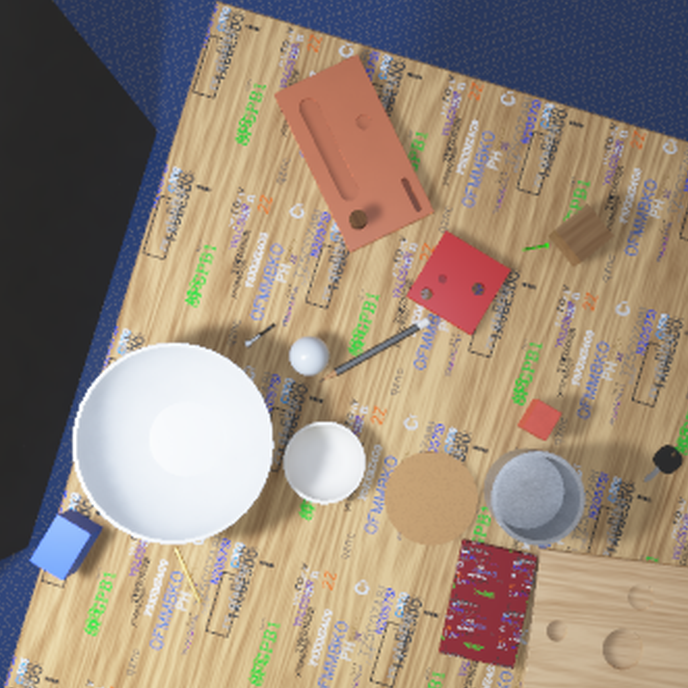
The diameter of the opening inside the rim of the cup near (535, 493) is 7.9 cm.
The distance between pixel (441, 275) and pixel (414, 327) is 6.0 cm.
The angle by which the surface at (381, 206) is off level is 0 deg.
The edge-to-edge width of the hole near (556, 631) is 2.1 cm.
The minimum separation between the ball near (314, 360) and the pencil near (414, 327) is 1.0 cm.
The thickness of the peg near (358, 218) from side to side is 1.7 cm.
